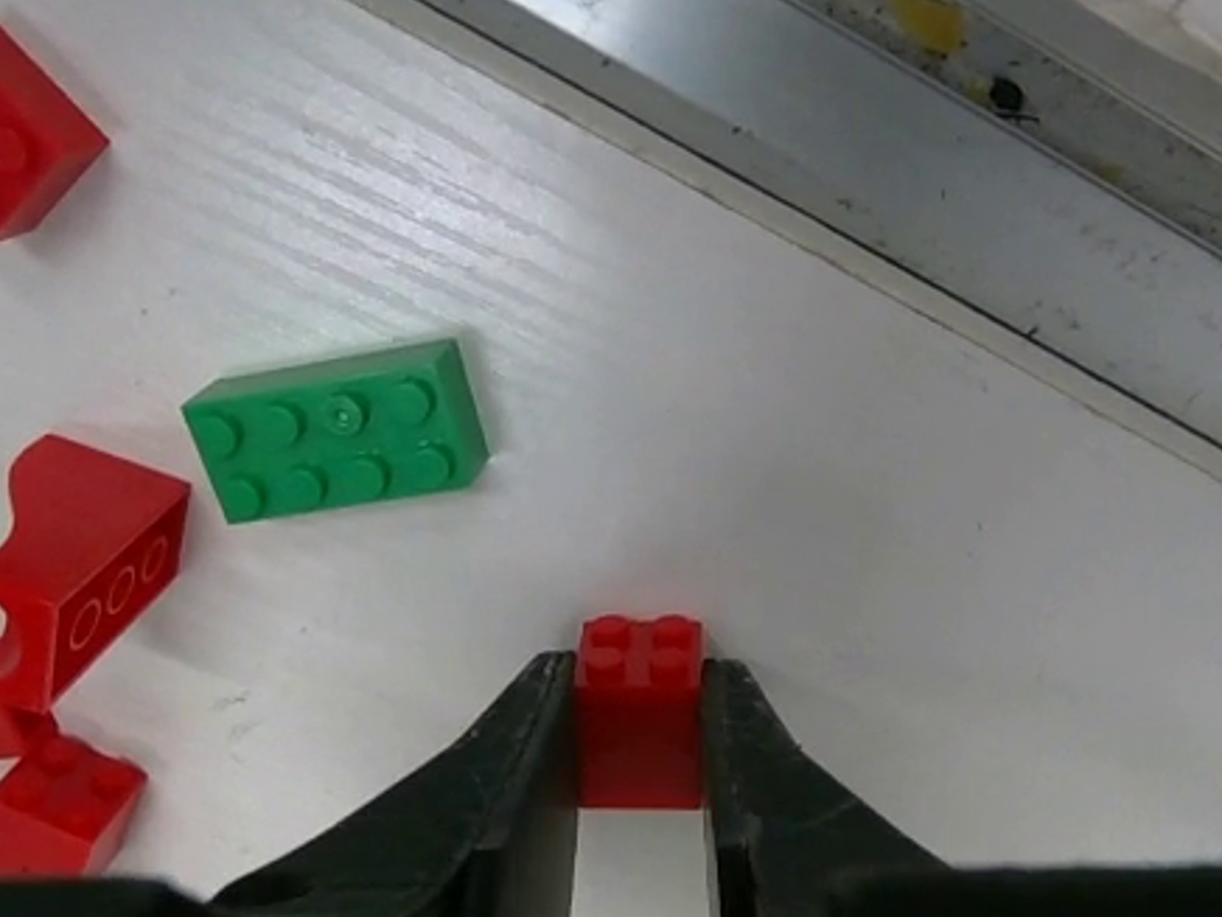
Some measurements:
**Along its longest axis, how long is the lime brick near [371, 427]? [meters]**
0.032

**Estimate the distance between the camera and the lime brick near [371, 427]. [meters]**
0.128

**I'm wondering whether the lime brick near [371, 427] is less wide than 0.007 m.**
no

